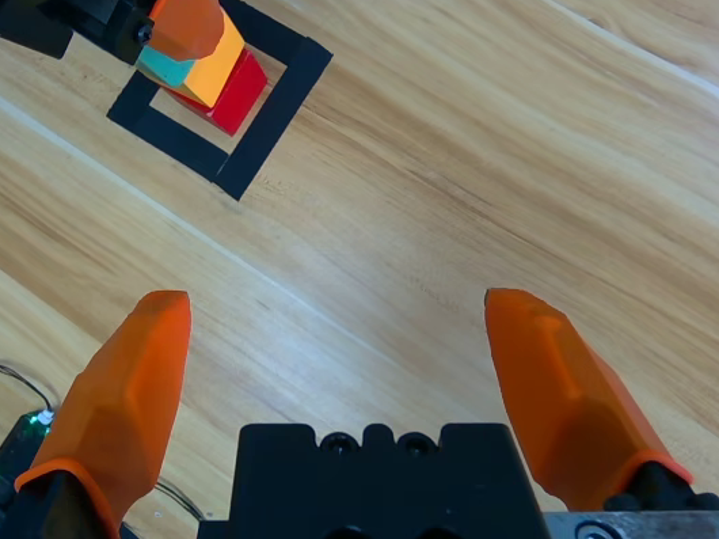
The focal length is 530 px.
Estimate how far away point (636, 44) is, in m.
0.287
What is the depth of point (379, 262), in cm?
30.5
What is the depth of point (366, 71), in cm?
30.8
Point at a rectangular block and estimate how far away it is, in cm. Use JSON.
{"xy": [206, 78], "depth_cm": 25.6}
